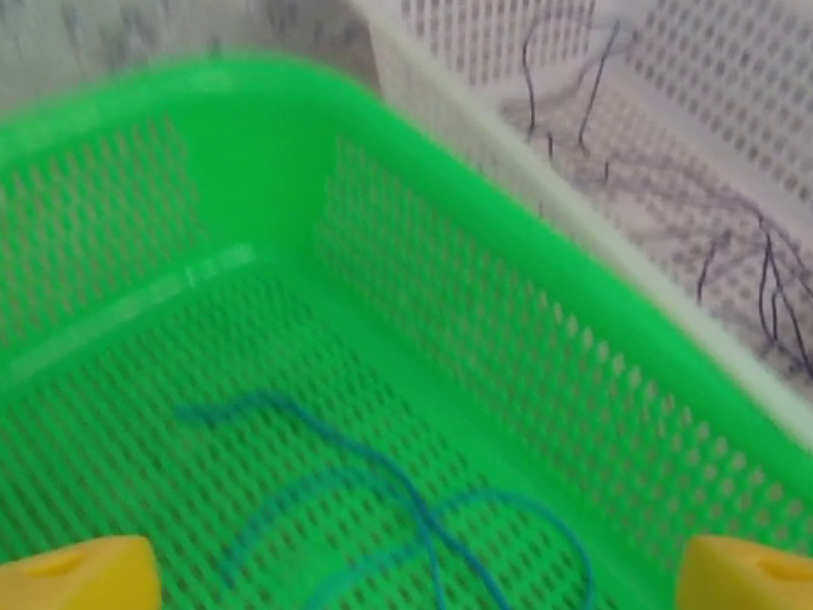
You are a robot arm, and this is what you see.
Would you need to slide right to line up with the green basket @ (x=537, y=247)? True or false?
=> true
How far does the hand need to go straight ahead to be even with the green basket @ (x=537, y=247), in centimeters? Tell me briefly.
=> The green basket @ (x=537, y=247) lies ahead of the gripper tips, along the gripper axis, by 17.1cm.
